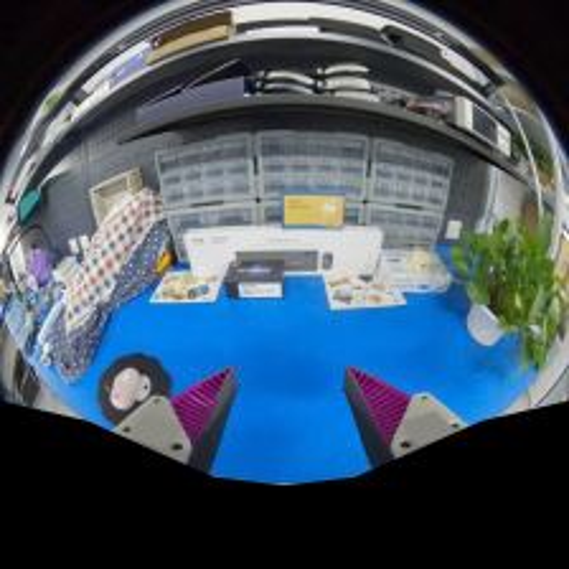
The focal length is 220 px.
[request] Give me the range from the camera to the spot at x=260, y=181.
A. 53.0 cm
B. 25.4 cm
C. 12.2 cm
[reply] A.
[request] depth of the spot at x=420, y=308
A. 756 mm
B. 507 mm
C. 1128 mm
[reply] B.
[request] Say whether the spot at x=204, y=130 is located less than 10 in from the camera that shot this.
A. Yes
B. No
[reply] B.
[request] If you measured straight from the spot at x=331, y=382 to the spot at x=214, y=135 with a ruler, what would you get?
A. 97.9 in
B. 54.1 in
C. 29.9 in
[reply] C.
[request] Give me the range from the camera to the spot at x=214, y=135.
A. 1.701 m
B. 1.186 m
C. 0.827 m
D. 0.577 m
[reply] D.
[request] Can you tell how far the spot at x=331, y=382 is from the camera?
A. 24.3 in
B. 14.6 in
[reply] B.
